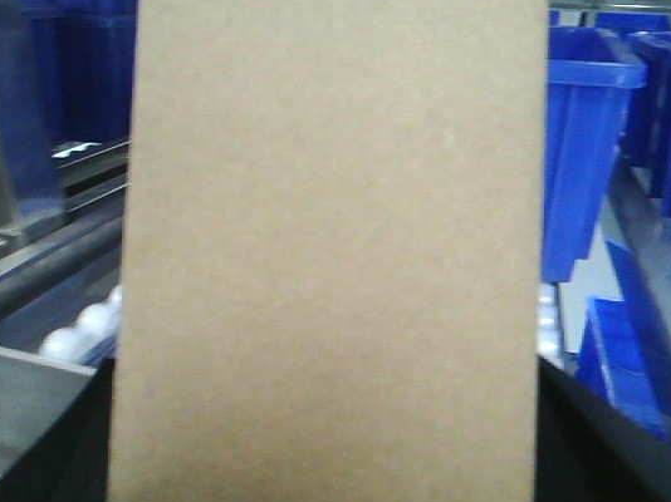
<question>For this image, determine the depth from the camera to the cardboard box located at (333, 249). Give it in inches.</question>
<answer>about 3.3 in</answer>
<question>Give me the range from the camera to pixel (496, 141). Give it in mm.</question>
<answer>about 84 mm</answer>
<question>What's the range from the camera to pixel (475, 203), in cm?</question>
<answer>about 8.5 cm</answer>
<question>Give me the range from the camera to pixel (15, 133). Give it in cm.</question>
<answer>about 44.8 cm</answer>
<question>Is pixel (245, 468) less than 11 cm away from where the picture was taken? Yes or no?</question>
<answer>yes</answer>
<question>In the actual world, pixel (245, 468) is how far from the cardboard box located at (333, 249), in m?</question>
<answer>about 0.032 m</answer>
